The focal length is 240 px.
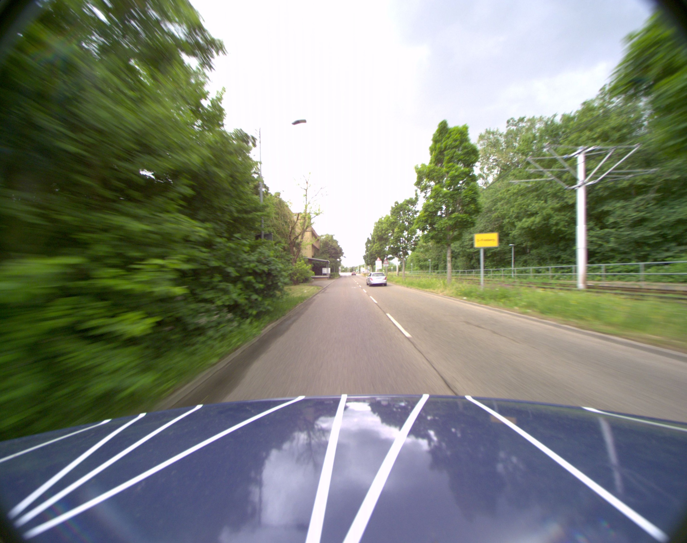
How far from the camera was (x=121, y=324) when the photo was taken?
3592 millimetres

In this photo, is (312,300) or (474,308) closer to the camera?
(474,308)

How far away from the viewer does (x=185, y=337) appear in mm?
4435

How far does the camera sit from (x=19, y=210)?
2.65 meters

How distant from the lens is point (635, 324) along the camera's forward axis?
506 centimetres

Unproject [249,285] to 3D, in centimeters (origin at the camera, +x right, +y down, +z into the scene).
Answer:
(-236, 29, 599)

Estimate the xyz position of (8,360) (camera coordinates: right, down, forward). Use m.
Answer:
(-2.55, 0.65, 1.83)

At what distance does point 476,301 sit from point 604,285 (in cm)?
1191

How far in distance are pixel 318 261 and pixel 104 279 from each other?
52.9 meters

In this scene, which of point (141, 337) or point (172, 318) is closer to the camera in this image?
point (141, 337)

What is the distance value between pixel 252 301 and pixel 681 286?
72.5ft

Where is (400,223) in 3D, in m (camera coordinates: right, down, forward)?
(6.32, -5.81, 27.61)

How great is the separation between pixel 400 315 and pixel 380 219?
23.1 metres

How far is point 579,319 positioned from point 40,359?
30.5 feet

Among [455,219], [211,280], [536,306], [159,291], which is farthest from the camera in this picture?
[455,219]

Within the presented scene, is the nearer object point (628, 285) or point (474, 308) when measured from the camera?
point (474, 308)

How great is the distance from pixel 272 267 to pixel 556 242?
2886 cm

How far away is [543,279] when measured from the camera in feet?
76.7

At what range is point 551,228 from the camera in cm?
2221

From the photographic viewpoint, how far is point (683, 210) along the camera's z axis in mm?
14479

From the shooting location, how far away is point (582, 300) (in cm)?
686

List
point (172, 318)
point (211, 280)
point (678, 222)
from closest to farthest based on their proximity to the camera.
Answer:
point (172, 318) → point (211, 280) → point (678, 222)

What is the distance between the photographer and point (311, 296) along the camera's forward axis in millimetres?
15214
